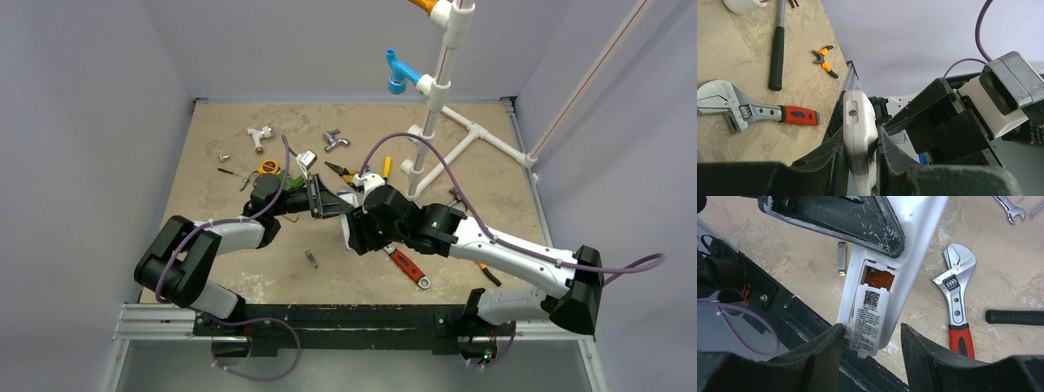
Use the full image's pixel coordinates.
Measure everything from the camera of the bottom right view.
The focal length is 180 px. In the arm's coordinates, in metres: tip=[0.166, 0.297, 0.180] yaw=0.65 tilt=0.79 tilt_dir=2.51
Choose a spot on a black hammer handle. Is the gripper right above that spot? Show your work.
Black hammer handle: at (1014, 317)
Where the gripper would land: (871, 327)
Gap right in the picture ≈ 0.165 m
Gap up in the picture ≈ -0.010 m (measured in the arm's xy plane; from this camera angle, the point appears above the landing spot)
Picture right, in the arm's axes = (cos(yaw), sin(yaw)) = (cos(0.65), sin(0.65)) = (0.796, 0.605)
Picture up, in the arm's axes = (-sin(yaw), cos(yaw)) = (-0.605, 0.796)
Move = gap right * picture right + gap up * picture up = 0.165 * (0.796, 0.605) + (-0.010) * (-0.605, 0.796) = (0.137, 0.092) m
Goal = tip + move = (0.166, 0.297) + (0.137, 0.092) = (0.303, 0.389) m
Length of the move = sqrt(0.137^2 + 0.092^2) = 0.165 m
Lined up (within 0.02 m)? 0.165 >= 0.02, so no
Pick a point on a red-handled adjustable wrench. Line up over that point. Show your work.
Red-handled adjustable wrench: at (959, 306)
Where the gripper would land: (871, 327)
Gap right in the picture ≈ 0.093 m
Gap up in the picture ≈ 0.003 m
Picture right, in the arm's axes = (cos(yaw), sin(yaw)) = (cos(0.65), sin(0.65)) = (0.796, 0.605)
Picture up, in the arm's axes = (-sin(yaw), cos(yaw)) = (-0.605, 0.796)
Move = gap right * picture right + gap up * picture up = 0.093 * (0.796, 0.605) + 0.003 * (-0.605, 0.796) = (0.072, 0.059) m
Goal = tip + move = (0.166, 0.297) + (0.072, 0.059) = (0.238, 0.356) m
Length of the move = sqrt(0.072^2 + 0.059^2) = 0.093 m
Lined up before the move (within 0.02 m)? 0.093 >= 0.02, so no
